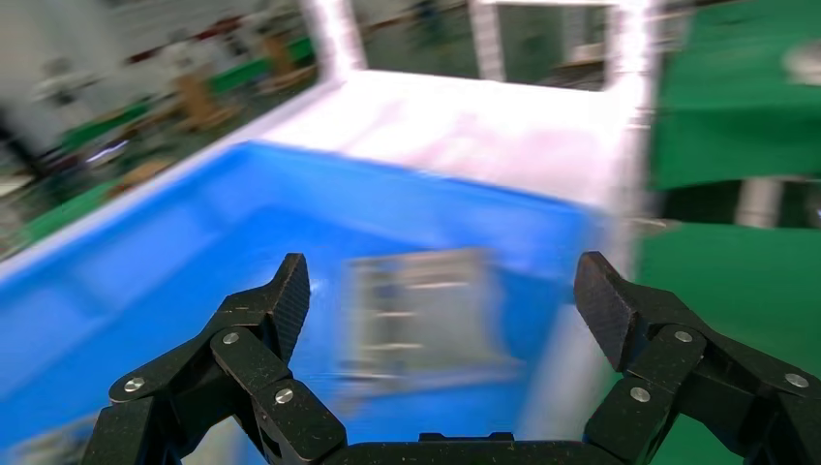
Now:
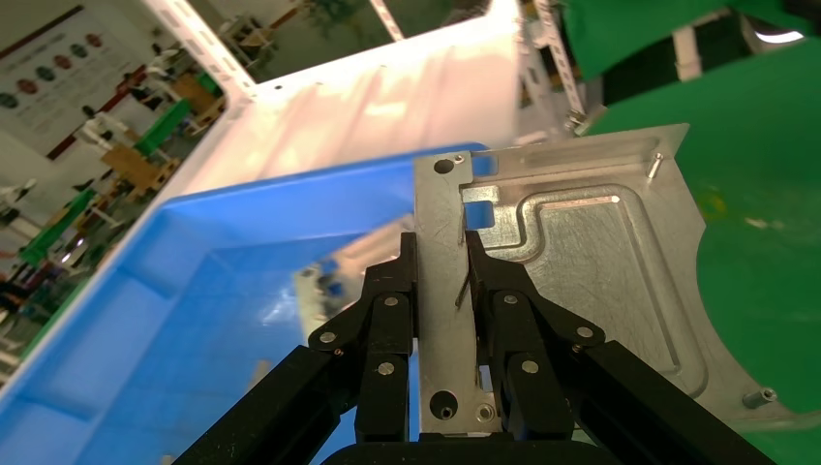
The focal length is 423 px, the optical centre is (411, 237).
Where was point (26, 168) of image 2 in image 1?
[106, 60]
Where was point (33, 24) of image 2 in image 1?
out of view
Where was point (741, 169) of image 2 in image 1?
[794, 333]
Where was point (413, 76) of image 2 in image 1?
[511, 119]
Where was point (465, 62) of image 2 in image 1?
[568, 126]
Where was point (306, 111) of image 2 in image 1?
[395, 112]
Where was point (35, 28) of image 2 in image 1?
out of view
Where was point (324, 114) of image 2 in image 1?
[412, 121]
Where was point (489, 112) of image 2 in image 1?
[580, 181]
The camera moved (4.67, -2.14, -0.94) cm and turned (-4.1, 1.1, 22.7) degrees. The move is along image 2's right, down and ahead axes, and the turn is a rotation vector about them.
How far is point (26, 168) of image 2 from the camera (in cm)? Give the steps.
In image 1: (106, 60)
Lens distortion: small
Corrected for the turn = (106, 60) rotated by (4.1, -1.1, -22.7) degrees = (34, 161)
Shift in x = 34 - 26 = 8 px, too small to triangulate
Depth ≈ 432.0 cm
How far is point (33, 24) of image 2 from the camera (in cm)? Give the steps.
In image 1: out of view, so can't triangulate
Depth ≈ 442.6 cm
